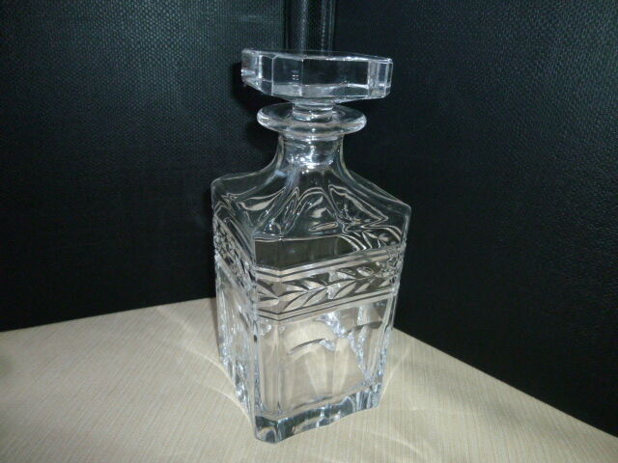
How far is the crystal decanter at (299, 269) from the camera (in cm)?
29.0
